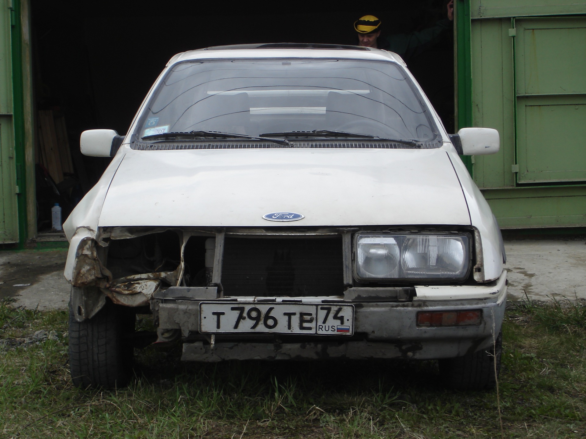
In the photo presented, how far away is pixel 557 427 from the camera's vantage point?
218 cm

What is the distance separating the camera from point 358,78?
10.6 feet

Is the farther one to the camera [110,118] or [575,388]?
[110,118]

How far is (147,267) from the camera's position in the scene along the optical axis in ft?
7.81

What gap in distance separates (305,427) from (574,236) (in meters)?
4.62

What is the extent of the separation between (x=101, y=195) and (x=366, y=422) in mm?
1363

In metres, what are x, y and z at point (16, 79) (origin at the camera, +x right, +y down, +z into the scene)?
(-2.62, -1.33, 5.44)

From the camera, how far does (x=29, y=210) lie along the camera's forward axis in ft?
18.2

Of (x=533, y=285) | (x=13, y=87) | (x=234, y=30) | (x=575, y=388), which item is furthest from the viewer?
(x=234, y=30)

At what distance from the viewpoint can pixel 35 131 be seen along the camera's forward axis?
5750mm

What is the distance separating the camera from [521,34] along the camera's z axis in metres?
5.68

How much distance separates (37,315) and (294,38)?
8.84 meters

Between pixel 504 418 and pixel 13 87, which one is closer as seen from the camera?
pixel 504 418

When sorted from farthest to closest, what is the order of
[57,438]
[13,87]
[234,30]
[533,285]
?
[234,30] → [13,87] → [533,285] → [57,438]

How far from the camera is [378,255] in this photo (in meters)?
2.11

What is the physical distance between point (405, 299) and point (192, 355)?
81 centimetres

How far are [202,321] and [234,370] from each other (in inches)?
25.6

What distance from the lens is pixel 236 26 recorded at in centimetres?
1125

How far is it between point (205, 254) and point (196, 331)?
1.17ft

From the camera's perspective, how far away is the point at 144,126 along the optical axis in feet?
9.79

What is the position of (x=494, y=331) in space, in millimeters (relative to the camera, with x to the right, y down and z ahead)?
(727, 404, 2072)

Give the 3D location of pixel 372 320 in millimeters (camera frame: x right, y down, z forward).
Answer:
(279, 357, 2025)

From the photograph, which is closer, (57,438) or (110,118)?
(57,438)
